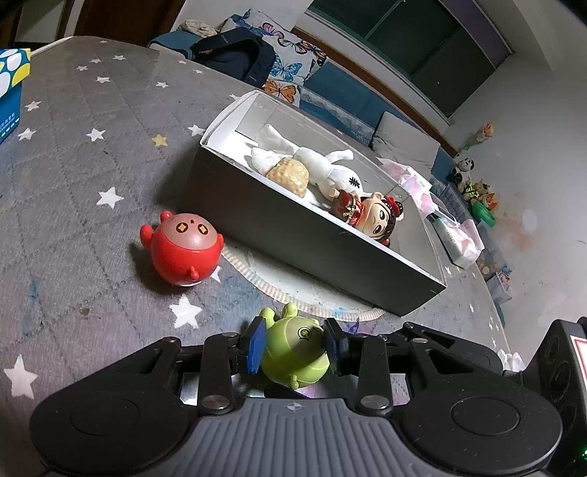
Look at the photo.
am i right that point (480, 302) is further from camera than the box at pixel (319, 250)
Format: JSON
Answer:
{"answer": true}
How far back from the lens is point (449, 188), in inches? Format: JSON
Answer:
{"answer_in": 85.8}
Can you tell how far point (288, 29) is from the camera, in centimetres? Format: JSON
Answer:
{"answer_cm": 137.4}
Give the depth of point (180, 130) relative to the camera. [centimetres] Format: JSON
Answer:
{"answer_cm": 28.7}
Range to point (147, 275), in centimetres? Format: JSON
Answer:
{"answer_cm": 17.6}
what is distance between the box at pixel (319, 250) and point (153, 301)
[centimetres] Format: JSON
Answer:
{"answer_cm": 14.2}
